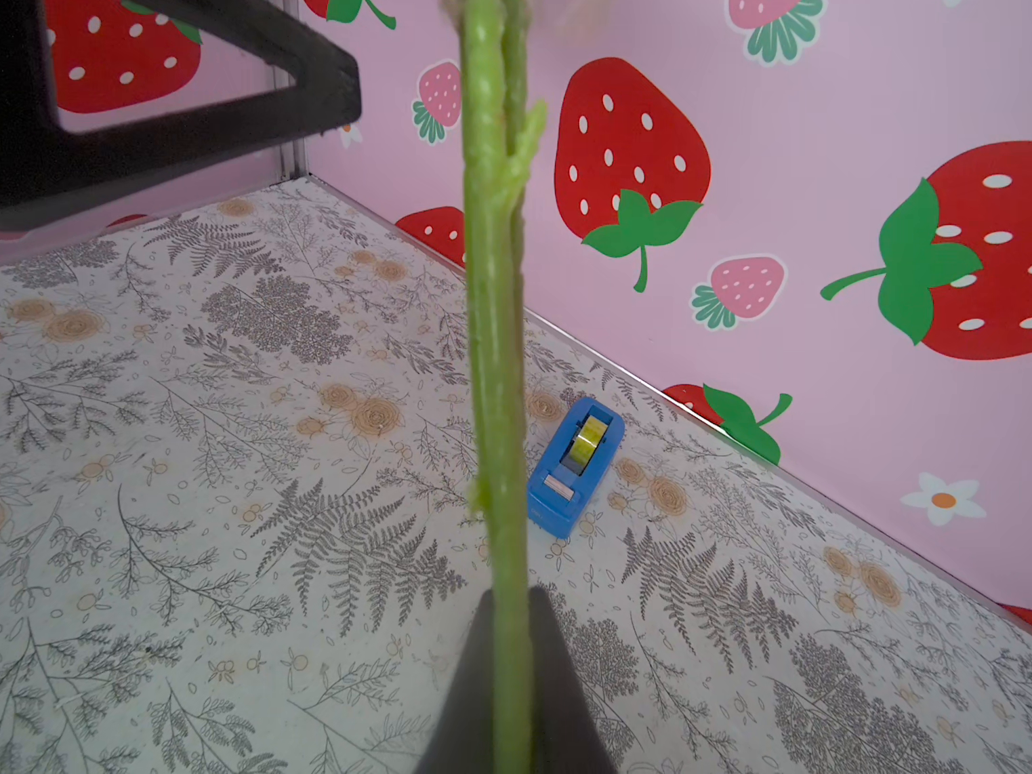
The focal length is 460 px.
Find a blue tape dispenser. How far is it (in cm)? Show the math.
Position in the image: (570, 470)
Edges: (538, 525), (606, 408)
Apparent size = sqrt((606 - 538)^2 + (525 - 408)^2) = 135 px
Physical size: about 12.2 cm
Depth = focal length * physical size / apparent size = 460 * 12.2 / 135 = 41.6 cm
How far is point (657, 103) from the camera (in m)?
0.439
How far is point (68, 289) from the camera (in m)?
0.438
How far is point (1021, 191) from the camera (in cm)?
34.3
